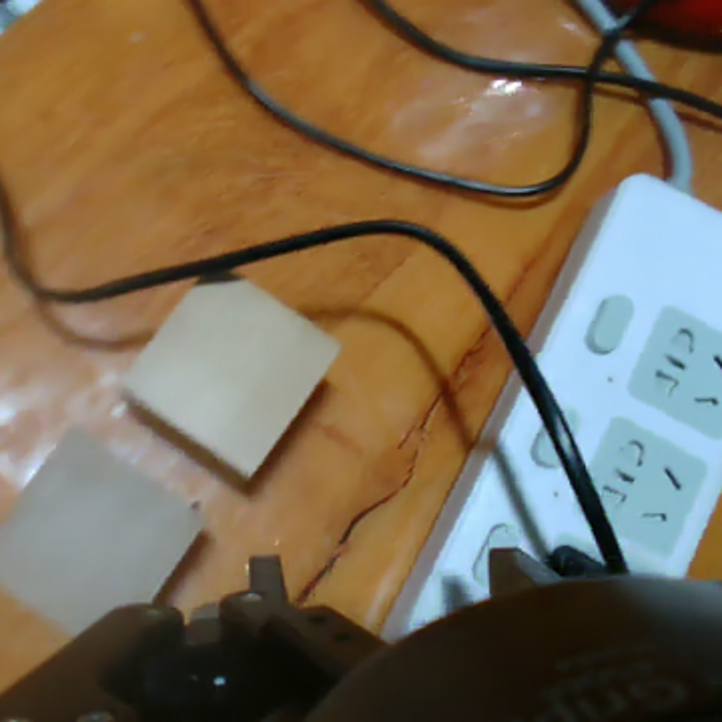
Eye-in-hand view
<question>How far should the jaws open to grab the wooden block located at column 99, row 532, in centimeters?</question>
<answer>4.7 cm</answer>
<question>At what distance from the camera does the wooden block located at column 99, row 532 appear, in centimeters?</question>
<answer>25.5 cm</answer>
